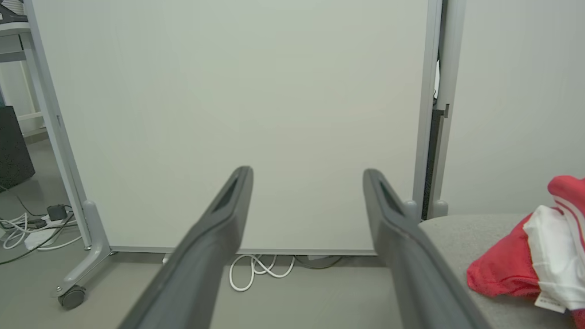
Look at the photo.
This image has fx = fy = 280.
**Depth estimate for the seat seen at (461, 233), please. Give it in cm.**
42.5

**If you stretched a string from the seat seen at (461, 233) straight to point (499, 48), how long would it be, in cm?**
45.4

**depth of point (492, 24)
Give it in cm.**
57.6

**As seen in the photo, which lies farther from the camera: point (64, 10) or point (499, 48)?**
point (64, 10)

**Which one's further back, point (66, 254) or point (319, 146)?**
point (66, 254)

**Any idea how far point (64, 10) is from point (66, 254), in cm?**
84.1

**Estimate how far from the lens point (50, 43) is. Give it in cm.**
73.6

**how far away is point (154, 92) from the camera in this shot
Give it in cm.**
74.3

